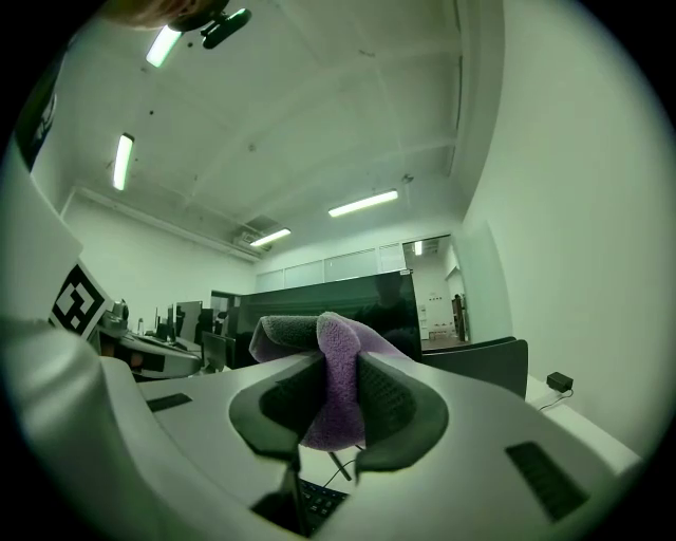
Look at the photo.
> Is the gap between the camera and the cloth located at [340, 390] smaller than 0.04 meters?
Nope
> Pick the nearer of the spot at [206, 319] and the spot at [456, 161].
spot at [206, 319]
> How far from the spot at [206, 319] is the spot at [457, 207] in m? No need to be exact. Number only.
4.7
